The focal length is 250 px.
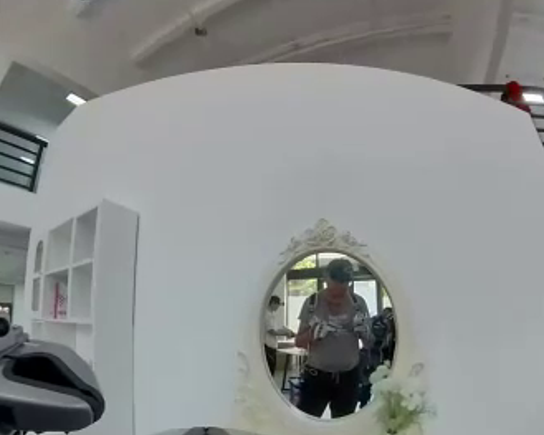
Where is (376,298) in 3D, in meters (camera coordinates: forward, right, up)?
(0.778, 0.343, -0.241)

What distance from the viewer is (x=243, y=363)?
2.660ft

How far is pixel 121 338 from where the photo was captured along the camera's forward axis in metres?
0.997

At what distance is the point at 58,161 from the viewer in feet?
6.841

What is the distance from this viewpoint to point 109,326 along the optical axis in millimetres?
963

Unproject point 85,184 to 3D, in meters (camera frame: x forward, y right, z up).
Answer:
(1.685, -1.427, 0.353)

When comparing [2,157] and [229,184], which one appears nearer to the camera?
[229,184]

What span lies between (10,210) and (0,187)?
32.6 cm

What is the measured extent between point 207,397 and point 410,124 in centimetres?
133.3

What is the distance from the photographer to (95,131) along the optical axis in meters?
1.906

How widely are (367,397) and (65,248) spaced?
186.0cm

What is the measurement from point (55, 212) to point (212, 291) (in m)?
1.957

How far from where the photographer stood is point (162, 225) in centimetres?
120.3

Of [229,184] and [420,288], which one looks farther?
[229,184]

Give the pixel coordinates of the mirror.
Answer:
(328,338)

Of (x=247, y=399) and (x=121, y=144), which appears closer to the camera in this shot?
(x=247, y=399)

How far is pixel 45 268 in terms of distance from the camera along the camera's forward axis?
48.52 inches

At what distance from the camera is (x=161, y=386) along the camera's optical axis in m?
0.882
